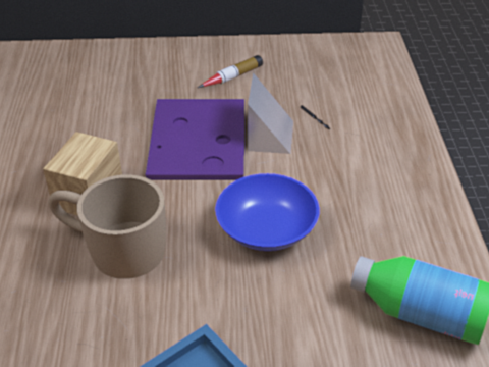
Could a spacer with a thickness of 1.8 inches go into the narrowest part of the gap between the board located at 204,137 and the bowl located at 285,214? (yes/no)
No
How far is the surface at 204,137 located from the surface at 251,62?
6.0 inches
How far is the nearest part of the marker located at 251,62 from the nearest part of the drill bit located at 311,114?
3.7 inches
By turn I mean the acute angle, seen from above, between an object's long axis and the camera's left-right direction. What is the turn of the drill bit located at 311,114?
55°
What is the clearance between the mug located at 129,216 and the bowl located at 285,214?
1.9 inches
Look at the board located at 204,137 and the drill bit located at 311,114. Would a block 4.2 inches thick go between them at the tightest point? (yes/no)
No
